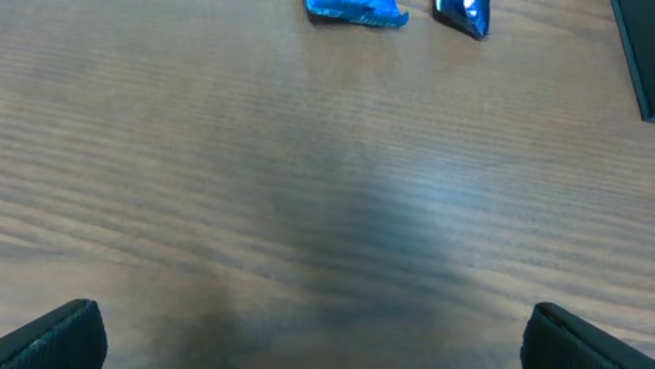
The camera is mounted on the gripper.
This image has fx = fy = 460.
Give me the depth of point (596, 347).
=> 0.076 m
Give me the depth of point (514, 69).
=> 0.263 m
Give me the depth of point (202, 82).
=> 0.244 m
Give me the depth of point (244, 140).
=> 0.228 m
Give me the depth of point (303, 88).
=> 0.246 m
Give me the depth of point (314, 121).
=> 0.236 m
